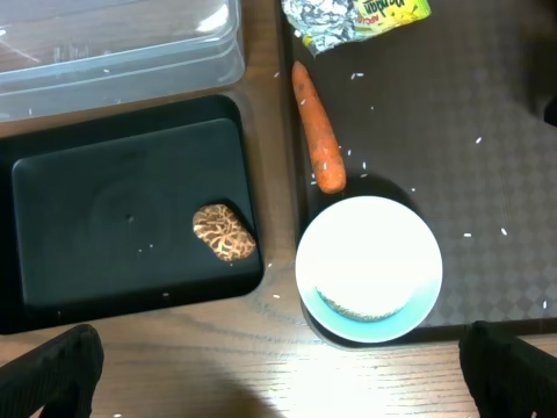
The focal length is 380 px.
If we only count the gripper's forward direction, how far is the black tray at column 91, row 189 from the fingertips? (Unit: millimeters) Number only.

286

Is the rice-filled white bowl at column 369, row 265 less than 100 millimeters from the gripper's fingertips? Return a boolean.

false

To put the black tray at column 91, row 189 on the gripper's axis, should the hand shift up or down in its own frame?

down

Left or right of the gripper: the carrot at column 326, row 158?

right

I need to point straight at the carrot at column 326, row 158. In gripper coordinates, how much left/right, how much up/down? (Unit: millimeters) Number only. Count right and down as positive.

[41, 37]

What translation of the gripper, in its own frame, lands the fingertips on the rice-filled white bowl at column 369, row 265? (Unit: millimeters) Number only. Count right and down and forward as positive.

[81, 125, 217]

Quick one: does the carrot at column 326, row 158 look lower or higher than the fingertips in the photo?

higher

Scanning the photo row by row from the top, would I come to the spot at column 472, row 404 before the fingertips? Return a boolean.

false

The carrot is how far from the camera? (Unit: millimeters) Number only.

343

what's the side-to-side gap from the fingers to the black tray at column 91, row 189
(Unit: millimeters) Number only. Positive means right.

-196

